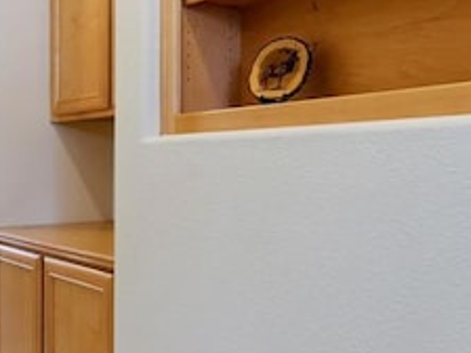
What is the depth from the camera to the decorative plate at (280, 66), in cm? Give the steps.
Edge pixels: (281, 37), (281, 102)
True size across the line of sight ≈ 15.3 cm
Size in the image = 102 - 37 = 65 px
Focal length ≈ 680 px
Depth = focal length × true size / size in the image = 680 × 15.3 / 65 = 160.1 cm
